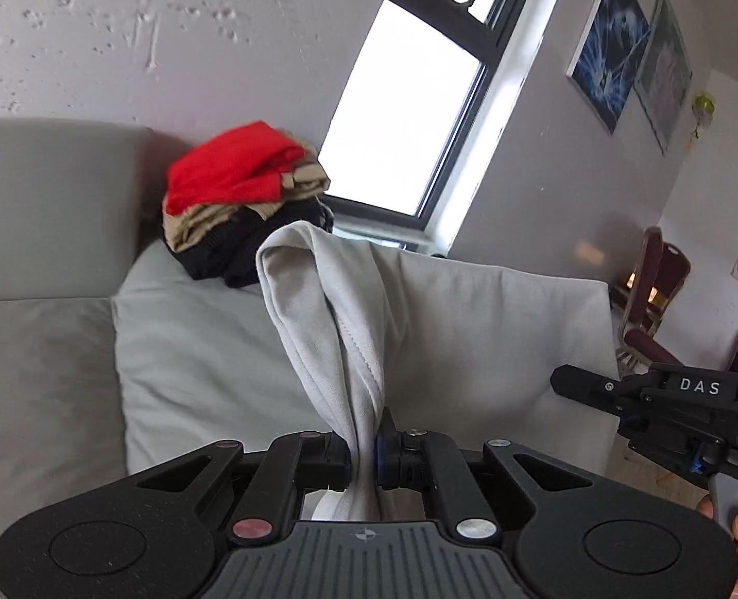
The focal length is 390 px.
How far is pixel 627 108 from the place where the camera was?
1188mm

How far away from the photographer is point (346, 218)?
97.4 centimetres

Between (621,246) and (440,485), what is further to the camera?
(621,246)

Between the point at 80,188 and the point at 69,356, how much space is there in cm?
24.7

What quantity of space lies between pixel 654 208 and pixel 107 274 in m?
2.529

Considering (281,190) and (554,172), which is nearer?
(281,190)

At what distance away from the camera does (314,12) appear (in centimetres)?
56.4

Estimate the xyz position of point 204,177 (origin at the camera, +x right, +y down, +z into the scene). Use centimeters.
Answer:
(-23.3, -17.7, 49.6)

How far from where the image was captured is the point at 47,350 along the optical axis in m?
0.342

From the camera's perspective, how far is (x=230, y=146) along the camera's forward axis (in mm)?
546

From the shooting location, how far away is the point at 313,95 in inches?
26.08

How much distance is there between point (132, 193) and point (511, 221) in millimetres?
1042

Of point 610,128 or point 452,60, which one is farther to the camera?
point 610,128

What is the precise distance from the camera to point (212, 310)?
1.420 ft

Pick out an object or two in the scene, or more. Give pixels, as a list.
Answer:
- grey sofa (30, 334)
- light grey garment (478, 334)
- window (406, 118)

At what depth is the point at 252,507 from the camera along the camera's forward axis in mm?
63

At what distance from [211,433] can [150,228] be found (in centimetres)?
37.4

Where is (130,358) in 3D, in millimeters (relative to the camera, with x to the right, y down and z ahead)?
(-282, 65, 388)
